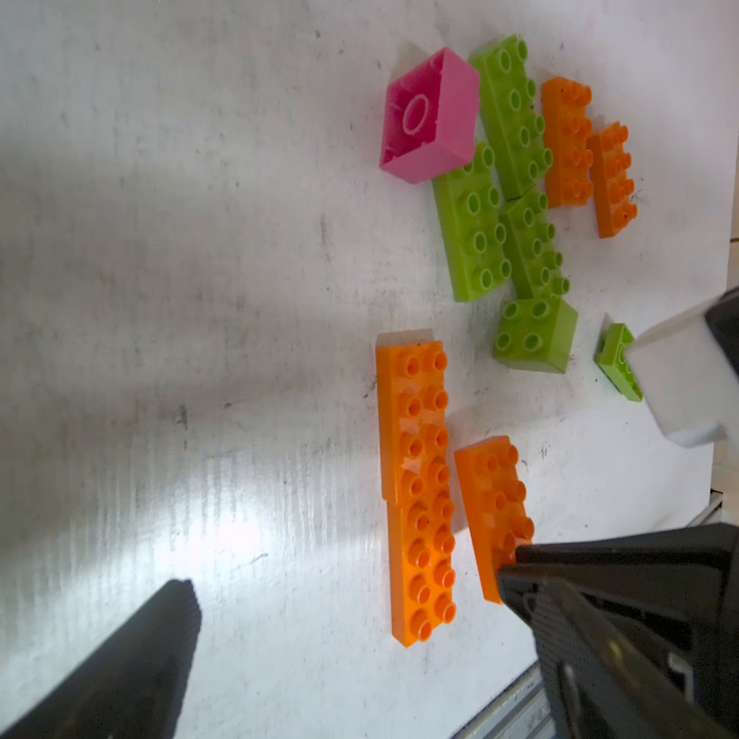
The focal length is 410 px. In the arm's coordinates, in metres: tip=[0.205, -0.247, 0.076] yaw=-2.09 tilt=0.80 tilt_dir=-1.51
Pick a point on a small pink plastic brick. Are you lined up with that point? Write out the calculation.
Small pink plastic brick: at (433, 101)
Where the gripper would land if it went straight down: (250, 516)
Gap right in the picture ≈ 0.057 m
Gap up in the picture ≈ 0.135 m
Picture right, in the arm's axes = (cos(yaw), sin(yaw)) = (cos(-2.09), sin(-2.09)) = (-0.496, -0.868)
Picture up, in the arm's axes = (-sin(yaw), cos(yaw)) = (0.868, -0.496)
Move = gap right × picture right + gap up × picture up = 0.057 × (-0.496, -0.868) + 0.135 × (0.868, -0.496) = (0.089, -0.116) m
New position = tip + move = (0.205, -0.247) + (0.089, -0.116) = (0.294, -0.363) m
Distance to move = √(0.089² + (-0.116)²) = 0.146 m
Lined up (within 0.02 m)? 0.146 ≥ 0.02, so no
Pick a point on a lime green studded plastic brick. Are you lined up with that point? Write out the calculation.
Lime green studded plastic brick: at (465, 191)
Where the gripper would land if it went straight down: (250, 516)
Gap right in the picture ≈ 0.093 m
Gap up in the picture ≈ 0.117 m
Picture right, in the arm's axes = (cos(yaw), sin(yaw)) = (cos(-2.09), sin(-2.09)) = (-0.496, -0.868)
Picture up, in the arm's axes = (-sin(yaw), cos(yaw)) = (0.868, -0.496)
Move = gap right × picture right + gap up × picture up = 0.093 × (-0.496, -0.868) + 0.117 × (0.868, -0.496) = (0.055, -0.139) m
New position = tip + move = (0.205, -0.247) + (0.055, -0.139) = (0.260, -0.386) m
Distance to move = √(0.055² + (-0.139)²) = 0.149 m
Lined up (within 0.02 m)? 0.149 ≥ 0.02, so no
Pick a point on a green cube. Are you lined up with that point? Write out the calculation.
Green cube: at (536, 334)
Where the gripper would land if it went straight down: (250, 516)
Gap right in the picture ≈ 0.132 m
Gap up in the picture ≈ 0.058 m
Picture right, in the arm's axes = (cos(yaw), sin(yaw)) = (cos(-2.09), sin(-2.09)) = (-0.496, -0.868)
Picture up, in the arm's axes = (-sin(yaw), cos(yaw)) = (0.868, -0.496)
Move = gap right × picture right + gap up × picture up = 0.132 × (-0.496, -0.868) + 0.058 × (0.868, -0.496) = (-0.015, -0.143) m
New position = tip + move = (0.205, -0.247) + (-0.015, -0.143) = (0.190, -0.390) m
Distance to move = √((-0.015)² + (-0.143)²) = 0.144 m
Lined up (within 0.02 m)? 0.144 ≥ 0.02, so no
